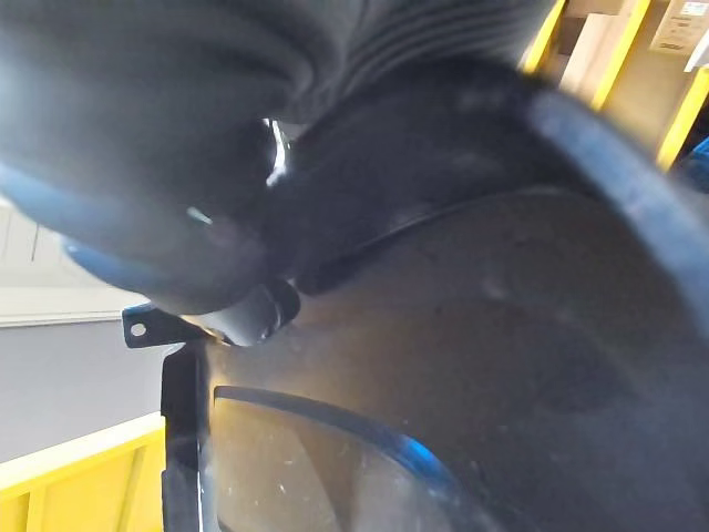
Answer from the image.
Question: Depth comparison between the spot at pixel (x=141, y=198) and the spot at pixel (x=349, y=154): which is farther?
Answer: The spot at pixel (x=349, y=154)

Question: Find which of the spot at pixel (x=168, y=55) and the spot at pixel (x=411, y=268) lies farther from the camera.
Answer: The spot at pixel (x=411, y=268)

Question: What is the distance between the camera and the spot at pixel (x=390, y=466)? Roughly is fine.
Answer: 3 inches

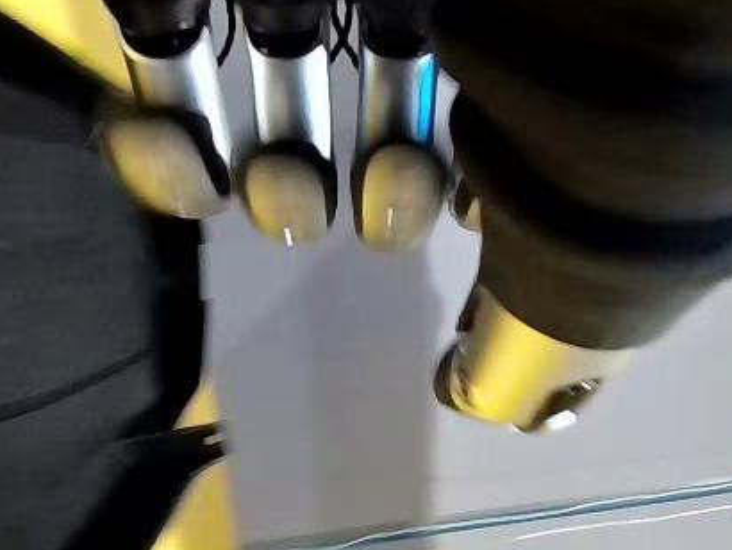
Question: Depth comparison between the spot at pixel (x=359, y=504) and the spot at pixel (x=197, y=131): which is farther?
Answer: The spot at pixel (x=359, y=504)

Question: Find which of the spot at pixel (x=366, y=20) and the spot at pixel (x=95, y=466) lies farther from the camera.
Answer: The spot at pixel (x=95, y=466)

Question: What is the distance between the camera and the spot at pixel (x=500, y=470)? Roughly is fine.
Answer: 33 inches

